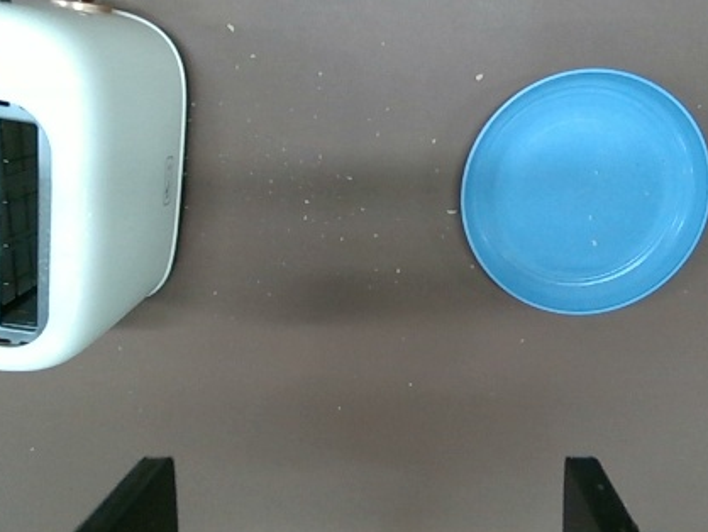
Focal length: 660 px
Checking: how far is the spot at pixel (466, 490) from my camera right now?
Options: 0.367m | 0.623m
Answer: 0.623m
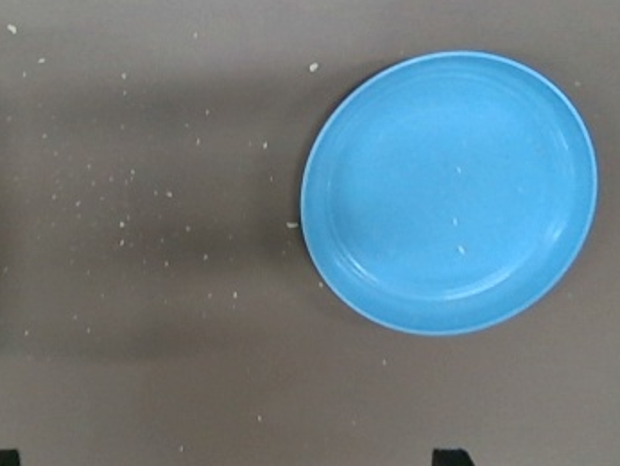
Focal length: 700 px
Checking: how far is the spot at pixel (378, 427) from my camera right now?
Options: 1.605m | 0.946m | 0.557m
Answer: 0.557m
